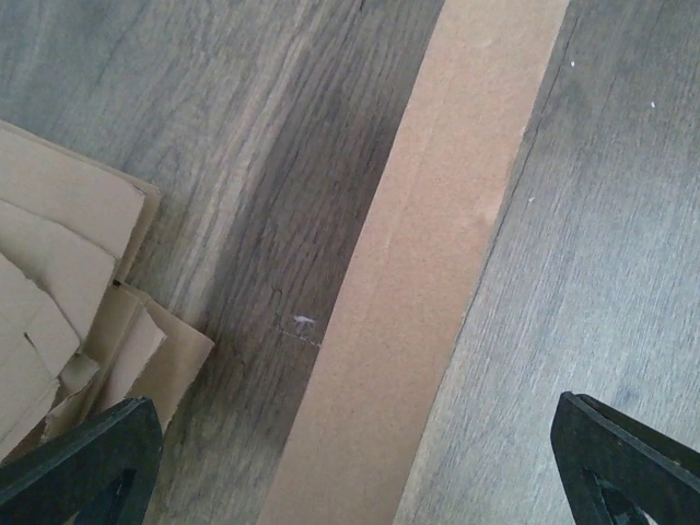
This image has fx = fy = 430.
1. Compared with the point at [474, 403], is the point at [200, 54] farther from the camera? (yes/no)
yes
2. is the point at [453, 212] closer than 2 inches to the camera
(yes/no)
no
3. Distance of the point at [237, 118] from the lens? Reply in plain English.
About 10.2 inches from the camera.
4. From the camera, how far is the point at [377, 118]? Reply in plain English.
Maybe 9.8 inches.
